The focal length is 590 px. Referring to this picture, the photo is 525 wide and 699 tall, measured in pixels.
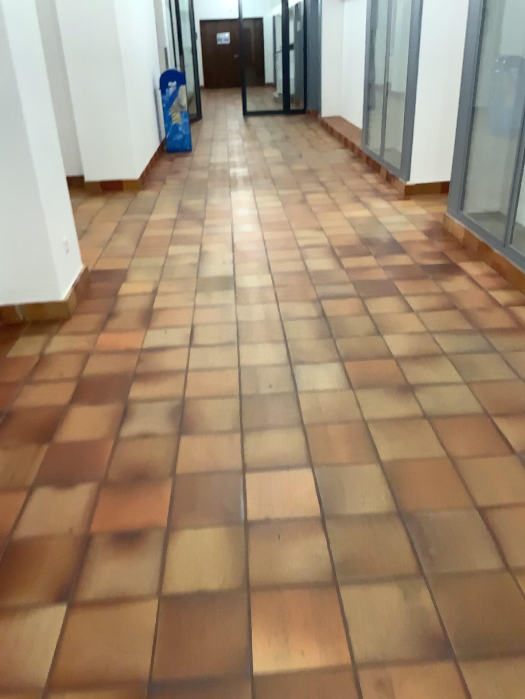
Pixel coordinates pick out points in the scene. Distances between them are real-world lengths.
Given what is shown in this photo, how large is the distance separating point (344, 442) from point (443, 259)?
2277 millimetres

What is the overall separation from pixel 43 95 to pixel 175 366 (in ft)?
5.68

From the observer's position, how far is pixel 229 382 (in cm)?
269

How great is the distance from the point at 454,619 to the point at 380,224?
377 cm

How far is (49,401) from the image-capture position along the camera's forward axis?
103 inches

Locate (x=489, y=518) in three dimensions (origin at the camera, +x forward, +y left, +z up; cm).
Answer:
(186, -72, -56)

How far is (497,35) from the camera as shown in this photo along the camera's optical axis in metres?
4.09

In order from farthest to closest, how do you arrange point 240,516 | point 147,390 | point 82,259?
point 82,259 > point 147,390 > point 240,516

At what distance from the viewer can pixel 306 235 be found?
4668 mm

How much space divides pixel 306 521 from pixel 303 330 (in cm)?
142

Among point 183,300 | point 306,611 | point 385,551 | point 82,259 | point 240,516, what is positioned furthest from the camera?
point 82,259

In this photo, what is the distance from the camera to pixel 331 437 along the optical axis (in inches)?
90.0

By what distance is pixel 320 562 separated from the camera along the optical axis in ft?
5.68

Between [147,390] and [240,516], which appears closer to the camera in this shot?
[240,516]

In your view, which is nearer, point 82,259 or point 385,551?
point 385,551

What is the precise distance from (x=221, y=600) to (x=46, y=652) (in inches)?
18.2

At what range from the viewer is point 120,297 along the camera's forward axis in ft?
12.0

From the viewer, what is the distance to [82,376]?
9.13ft

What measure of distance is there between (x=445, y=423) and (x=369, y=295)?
4.50 feet

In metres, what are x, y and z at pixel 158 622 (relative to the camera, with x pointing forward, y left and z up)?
(1.57, 0.27, -0.75)

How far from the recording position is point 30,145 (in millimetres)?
3057

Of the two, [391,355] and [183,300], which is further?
[183,300]

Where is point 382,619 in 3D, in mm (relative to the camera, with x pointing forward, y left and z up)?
(1553, -321, -736)
